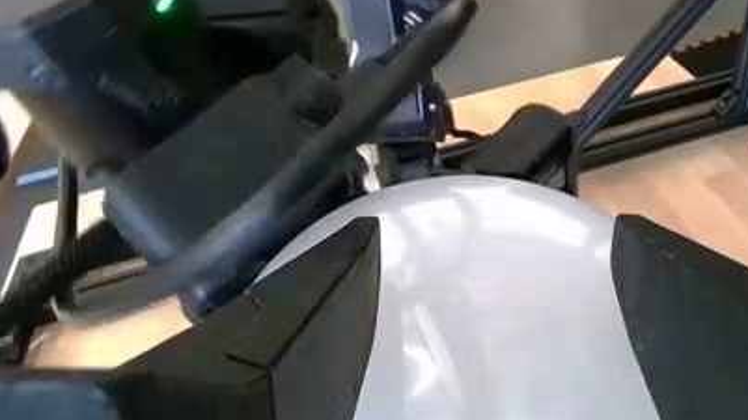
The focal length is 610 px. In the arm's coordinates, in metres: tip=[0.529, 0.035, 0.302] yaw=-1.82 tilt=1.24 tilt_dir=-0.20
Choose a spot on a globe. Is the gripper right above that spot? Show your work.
Globe: at (493, 303)
Spot straight below the gripper: (510, 284)
Error right in the image ≈ -0.004 m
Error up in the image ≈ -0.003 m
Image right, in the arm's axes = (cos(yaw), sin(yaw)) = (cos(-1.82), sin(-1.82)) = (-0.247, -0.969)
Image up, in the arm's axes = (-sin(yaw), cos(yaw)) = (0.969, -0.247)
Move = error right * image right + error up * image up = -0.004 * (-0.247, -0.969) + (-0.003) * (0.969, -0.247) = (-0.002, 0.005) m
Target = tip + move = (0.529, 0.035) + (-0.002, 0.005) = (0.527, 0.040) m
Length of the move = sqrt((-0.002)^2 + 0.005^2) = 0.005 m
Lined up (within 0.02 m)? 0.005 < 0.02, so yes
